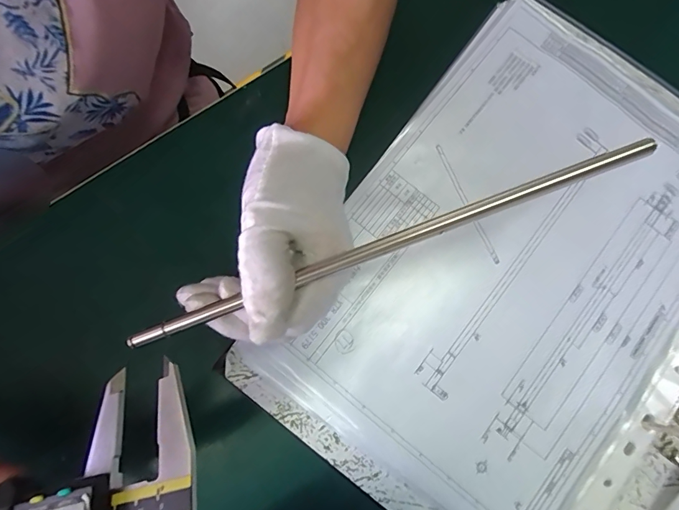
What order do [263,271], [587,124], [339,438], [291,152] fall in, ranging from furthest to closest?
[587,124]
[339,438]
[291,152]
[263,271]

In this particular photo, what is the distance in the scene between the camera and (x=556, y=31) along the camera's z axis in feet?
0.98

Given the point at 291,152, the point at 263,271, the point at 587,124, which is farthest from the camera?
the point at 587,124

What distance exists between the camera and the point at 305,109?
0.23m

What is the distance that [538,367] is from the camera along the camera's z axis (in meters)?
0.26

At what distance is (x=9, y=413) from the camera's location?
0.27 meters

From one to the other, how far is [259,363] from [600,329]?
216mm

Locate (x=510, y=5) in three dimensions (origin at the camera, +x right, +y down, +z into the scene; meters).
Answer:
(0.123, -0.178, 0.297)

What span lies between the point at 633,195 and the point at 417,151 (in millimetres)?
150

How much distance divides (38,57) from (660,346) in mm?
393

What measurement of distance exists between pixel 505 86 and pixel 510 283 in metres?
0.14

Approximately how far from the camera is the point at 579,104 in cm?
28.6

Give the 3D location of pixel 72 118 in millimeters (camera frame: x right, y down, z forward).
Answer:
(-157, -80, 244)

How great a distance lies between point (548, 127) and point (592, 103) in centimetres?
3.7

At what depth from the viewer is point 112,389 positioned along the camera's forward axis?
0.19 meters

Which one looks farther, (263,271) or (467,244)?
(467,244)

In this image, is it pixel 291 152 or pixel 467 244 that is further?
pixel 467 244

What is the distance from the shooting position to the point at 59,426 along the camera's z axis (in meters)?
0.27

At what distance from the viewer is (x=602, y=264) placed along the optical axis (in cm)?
27.4

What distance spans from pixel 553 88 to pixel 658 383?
20.3 centimetres

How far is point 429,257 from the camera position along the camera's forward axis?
10.57 inches

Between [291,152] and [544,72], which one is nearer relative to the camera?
[291,152]

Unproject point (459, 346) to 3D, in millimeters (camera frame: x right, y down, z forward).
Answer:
(75, 57, 260)
